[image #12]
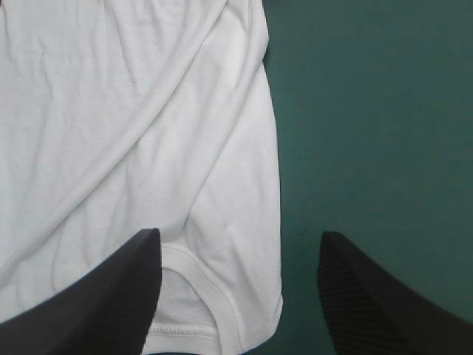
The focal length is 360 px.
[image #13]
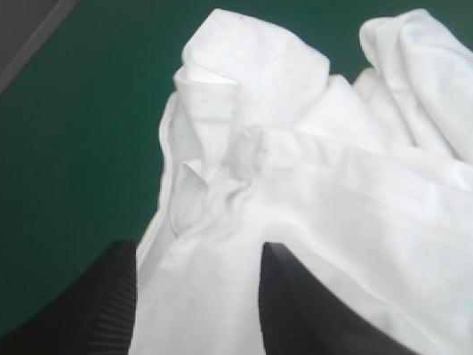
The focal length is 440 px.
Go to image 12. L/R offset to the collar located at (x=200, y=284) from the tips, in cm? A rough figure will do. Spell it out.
Left by four centimetres.
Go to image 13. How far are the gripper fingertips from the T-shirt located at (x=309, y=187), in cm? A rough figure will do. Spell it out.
Fourteen centimetres.
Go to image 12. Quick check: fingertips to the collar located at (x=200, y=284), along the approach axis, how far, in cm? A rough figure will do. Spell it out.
Eighteen centimetres.
